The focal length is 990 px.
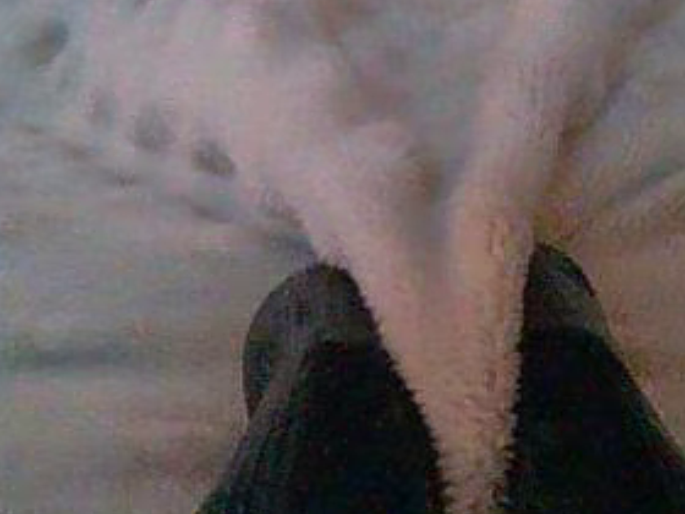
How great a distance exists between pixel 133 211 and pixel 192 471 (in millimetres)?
35

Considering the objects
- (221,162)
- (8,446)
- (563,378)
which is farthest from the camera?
(221,162)

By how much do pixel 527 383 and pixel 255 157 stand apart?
0.157ft

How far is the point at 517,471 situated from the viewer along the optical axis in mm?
65

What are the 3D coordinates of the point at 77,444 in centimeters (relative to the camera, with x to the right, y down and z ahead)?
(-2.4, 1.7, 9.0)

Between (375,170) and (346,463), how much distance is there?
3.1 centimetres

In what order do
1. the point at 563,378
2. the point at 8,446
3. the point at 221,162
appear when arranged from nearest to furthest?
the point at 563,378, the point at 8,446, the point at 221,162

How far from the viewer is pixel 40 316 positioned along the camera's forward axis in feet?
0.322

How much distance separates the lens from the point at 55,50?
14.5 centimetres

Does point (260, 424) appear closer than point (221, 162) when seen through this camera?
Yes

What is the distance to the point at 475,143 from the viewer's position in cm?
9.3

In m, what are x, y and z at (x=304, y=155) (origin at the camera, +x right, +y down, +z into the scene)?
(-0.004, -0.010, 0.096)

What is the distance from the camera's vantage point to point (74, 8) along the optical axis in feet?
0.497

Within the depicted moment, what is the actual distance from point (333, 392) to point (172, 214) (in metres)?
0.054

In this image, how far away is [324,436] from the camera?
64 millimetres

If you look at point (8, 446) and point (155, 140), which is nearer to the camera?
point (8, 446)

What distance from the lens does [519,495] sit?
64mm

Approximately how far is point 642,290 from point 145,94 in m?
0.066

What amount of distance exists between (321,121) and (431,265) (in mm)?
28

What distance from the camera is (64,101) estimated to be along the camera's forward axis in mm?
136

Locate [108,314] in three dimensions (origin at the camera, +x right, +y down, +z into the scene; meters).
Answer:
(-0.024, 0.006, 0.100)

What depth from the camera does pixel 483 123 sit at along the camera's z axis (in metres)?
0.096
